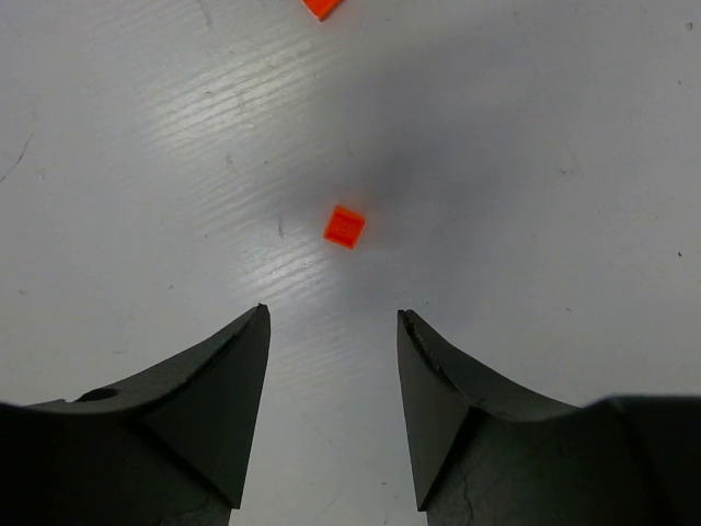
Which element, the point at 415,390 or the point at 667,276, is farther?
the point at 667,276

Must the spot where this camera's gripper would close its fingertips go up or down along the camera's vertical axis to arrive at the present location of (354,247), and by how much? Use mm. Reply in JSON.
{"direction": "up", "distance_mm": 27}

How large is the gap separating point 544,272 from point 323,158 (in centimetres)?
13.1

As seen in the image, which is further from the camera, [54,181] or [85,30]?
[54,181]

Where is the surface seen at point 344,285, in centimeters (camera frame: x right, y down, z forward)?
(-0.2, 1.0, 22.7)

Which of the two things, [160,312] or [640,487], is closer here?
[640,487]

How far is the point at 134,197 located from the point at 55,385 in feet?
0.418

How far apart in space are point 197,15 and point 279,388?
193 millimetres

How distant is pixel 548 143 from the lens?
0.667 feet

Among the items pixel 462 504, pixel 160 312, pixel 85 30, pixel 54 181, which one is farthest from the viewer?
pixel 160 312

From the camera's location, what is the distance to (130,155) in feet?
0.657

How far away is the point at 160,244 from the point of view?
217 mm

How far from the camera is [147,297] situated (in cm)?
22.7

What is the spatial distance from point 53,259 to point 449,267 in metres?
0.205

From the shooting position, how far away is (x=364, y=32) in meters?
0.184

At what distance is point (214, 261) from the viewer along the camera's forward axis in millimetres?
221

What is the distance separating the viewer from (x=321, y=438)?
265 mm

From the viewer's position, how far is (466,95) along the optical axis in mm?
195

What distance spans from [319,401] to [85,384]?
13.6cm

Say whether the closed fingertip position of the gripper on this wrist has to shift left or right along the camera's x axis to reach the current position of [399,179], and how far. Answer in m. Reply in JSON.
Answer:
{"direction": "right", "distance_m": 0.030}

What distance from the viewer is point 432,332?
12.0 cm

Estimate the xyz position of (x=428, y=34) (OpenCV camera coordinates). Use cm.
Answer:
(3.5, -10.1, 18.5)

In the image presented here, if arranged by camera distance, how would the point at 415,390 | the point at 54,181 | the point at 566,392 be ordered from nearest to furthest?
1. the point at 415,390
2. the point at 54,181
3. the point at 566,392

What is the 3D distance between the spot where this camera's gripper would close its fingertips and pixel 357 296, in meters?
0.082

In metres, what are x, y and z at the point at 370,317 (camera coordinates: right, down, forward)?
(0.012, 0.028, 0.235)

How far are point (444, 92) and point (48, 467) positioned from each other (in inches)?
7.65

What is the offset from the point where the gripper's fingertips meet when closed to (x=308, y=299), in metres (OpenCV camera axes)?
(-0.016, 0.000, 0.081)
